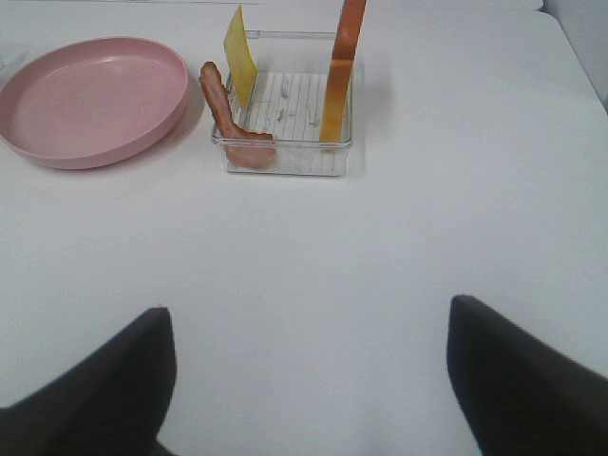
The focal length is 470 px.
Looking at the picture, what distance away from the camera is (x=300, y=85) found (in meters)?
0.567

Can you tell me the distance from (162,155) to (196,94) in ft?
0.339

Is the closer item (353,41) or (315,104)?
(353,41)

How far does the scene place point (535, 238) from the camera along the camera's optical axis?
42.3 cm

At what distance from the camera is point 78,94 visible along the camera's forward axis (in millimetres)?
549

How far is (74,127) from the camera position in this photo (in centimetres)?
51.4

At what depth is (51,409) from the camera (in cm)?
7.4

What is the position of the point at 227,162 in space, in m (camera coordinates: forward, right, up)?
(0.472, -0.077, 0.048)

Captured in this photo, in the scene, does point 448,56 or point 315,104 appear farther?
point 448,56

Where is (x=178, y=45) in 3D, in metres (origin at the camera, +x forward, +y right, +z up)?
(0.624, -0.165, 0.216)

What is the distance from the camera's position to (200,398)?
33.9 centimetres

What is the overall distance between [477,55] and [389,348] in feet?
1.355

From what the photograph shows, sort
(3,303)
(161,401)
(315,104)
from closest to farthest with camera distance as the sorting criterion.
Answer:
(161,401)
(3,303)
(315,104)

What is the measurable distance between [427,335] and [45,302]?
30.6 cm

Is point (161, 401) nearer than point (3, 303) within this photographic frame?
Yes

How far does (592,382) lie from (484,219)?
1.239 feet

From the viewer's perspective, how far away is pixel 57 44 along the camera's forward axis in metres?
0.626

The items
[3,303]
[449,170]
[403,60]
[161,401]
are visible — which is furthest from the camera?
[403,60]

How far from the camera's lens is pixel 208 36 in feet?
2.086

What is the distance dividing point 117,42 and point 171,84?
9.7 centimetres

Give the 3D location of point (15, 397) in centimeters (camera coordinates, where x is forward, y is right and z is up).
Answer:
(34.1, -20.6, -13.3)

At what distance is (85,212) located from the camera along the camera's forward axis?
44.8 centimetres

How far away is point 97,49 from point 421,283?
0.470 meters
